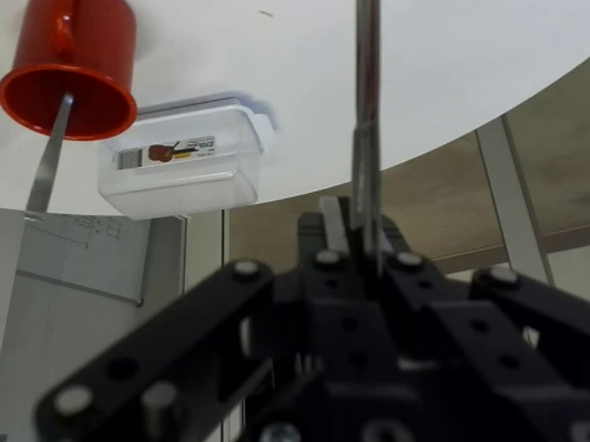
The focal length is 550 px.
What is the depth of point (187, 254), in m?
1.963
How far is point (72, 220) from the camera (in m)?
1.668
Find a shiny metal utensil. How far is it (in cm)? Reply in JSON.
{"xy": [38, 201], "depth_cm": 40.6}
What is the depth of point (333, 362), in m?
0.089
